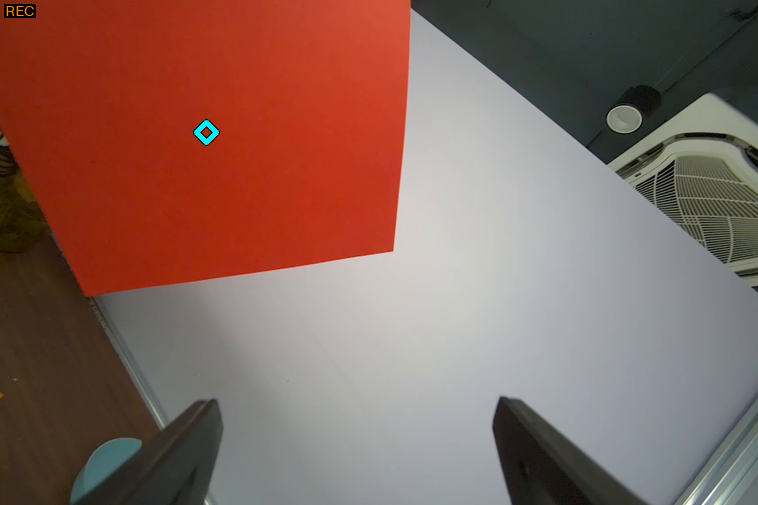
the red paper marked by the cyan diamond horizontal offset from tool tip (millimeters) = 70 to the left
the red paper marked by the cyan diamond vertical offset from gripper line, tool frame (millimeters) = 70 up
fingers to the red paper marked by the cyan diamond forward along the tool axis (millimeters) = 93
